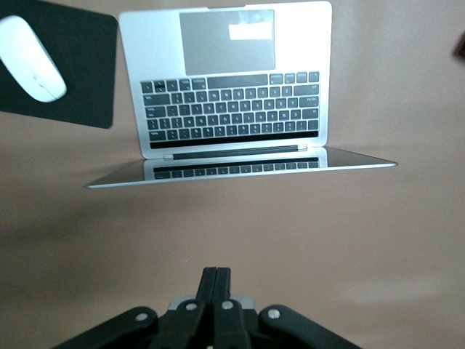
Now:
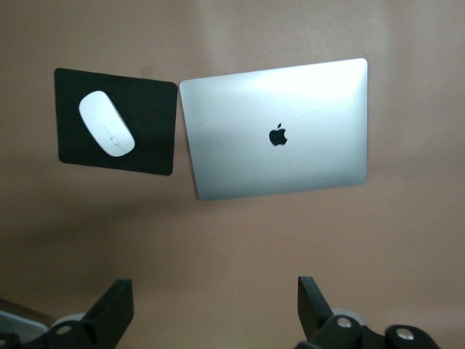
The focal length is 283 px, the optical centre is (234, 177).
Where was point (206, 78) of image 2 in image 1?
[150, 12]
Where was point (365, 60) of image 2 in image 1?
[329, 4]
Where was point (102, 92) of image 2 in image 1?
[21, 19]
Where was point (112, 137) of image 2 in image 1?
[36, 76]
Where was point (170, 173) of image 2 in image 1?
[110, 126]
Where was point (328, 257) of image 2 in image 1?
[285, 224]
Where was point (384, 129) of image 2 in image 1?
[347, 84]
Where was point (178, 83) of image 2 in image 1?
[117, 17]
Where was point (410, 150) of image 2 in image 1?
[373, 110]
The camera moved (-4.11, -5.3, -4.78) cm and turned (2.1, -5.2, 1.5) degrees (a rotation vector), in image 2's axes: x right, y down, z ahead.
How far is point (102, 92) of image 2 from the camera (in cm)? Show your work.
In image 1: (21, 19)
Lens distortion: small
With the camera's turn undone = (21, 19) rotated by (-2.1, 5.2, -1.5) degrees = (59, 46)
Parallax in y = 46 - 92 = -46 px
Pixels from centre = 46 - 177 = -131 px
Depth = (focal length * move down - pixels from centre * move ahead) / parallax = (283 * (-5.3) - (-131) * (-4.78)) / (-46) = (-1499.9 - 626.18) / (-46) = -2126.08 / (-46) = 46.2 cm
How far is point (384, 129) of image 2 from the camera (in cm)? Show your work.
In image 1: (347, 84)
Lens distortion: small
With the camera's turn undone = (347, 84) rotated by (-2.1, 5.2, -1.5) degrees = (374, 88)
Parallax in y = 88 - 129 = -41 px
Pixels from centre = 88 - 177 = -89 px
Depth = (focal length * move down - pixels from centre * move ahead) / parallax = (283 * (-5.3) - (-89) * (-4.78)) / (-41) = (-1499.9 - 425.42) / (-41) = -1925.32 / (-41) = 47.0 cm
